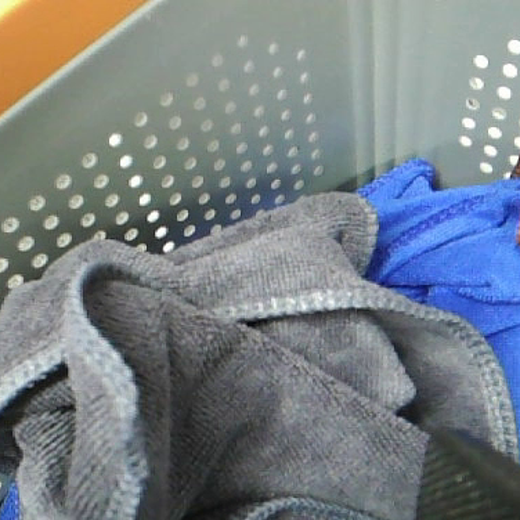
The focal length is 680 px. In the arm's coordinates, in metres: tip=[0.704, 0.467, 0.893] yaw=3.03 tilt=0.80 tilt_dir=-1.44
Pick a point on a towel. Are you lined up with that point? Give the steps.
Towel: at (237, 416)
Where the gripper would land if lowered vertically: (216, 507)
Offset right in the image ≈ 0.007 m
Offset up in the image ≈ 0.020 m
Image right, in the arm's axes = (cos(yaw), sin(yaw)) = (cos(3.03), sin(3.03)) = (-0.994, 0.111)
Image up, in the arm's axes = (-sin(yaw), cos(yaw)) = (-0.111, -0.994)
Move = offset right × image right + offset up × image up = 0.007 × (-0.994, 0.111) + 0.020 × (-0.111, -0.994) = (-0.009, -0.019) m
New position = tip + move = (0.704, 0.467) + (-0.009, -0.019) = (0.695, 0.448) m
Distance to move = √((-0.009)² + (-0.019)²) = 0.021 m
Lined up (within 0.02 m)? 0.021 ≥ 0.02, so no
